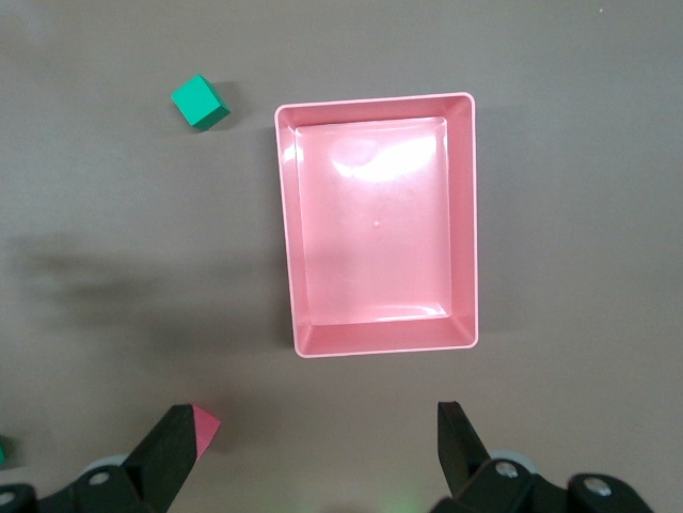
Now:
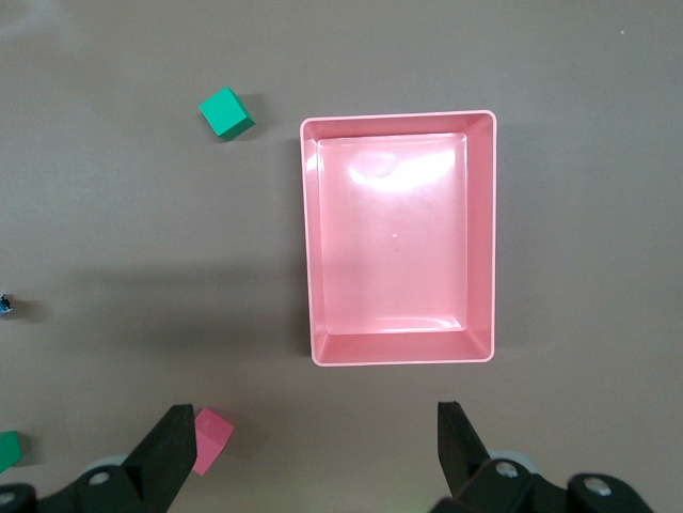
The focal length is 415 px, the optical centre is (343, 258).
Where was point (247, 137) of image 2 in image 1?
[222, 126]
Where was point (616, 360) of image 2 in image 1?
[600, 342]
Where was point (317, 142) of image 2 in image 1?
[294, 130]
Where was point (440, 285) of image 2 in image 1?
[423, 273]
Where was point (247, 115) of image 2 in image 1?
[221, 104]
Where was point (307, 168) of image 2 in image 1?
[285, 157]
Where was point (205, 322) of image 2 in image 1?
[187, 317]
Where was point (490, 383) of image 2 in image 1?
[476, 369]
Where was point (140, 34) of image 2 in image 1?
[106, 21]
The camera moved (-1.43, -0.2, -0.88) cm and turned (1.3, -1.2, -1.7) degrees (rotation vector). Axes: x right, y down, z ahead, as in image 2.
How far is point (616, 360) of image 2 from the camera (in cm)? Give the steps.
In image 1: (600, 342)
Lens distortion: small
With the camera's turn undone = (600, 342) rotated by (-1.3, 1.2, 1.7) degrees = (611, 361)
Parallax in x = 611 - 616 = -5 px, too small to triangulate
Depth ~ 63.8 cm
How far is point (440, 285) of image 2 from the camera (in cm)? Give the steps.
In image 1: (423, 273)
Lens distortion: small
With the camera's turn undone = (423, 273) rotated by (-1.3, 1.2, 1.7) degrees = (432, 285)
Parallax in x = 432 - 440 = -8 px, too small to triangulate
Depth ~ 63.2 cm
